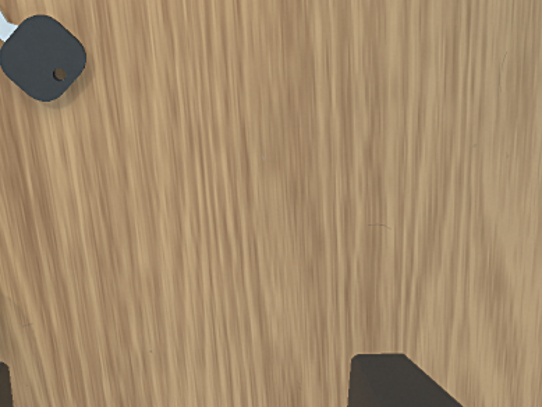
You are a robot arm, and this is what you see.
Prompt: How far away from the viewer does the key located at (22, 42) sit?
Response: 18.1 cm

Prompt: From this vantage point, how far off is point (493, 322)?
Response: 23.5 cm

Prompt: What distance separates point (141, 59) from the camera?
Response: 18.9 cm

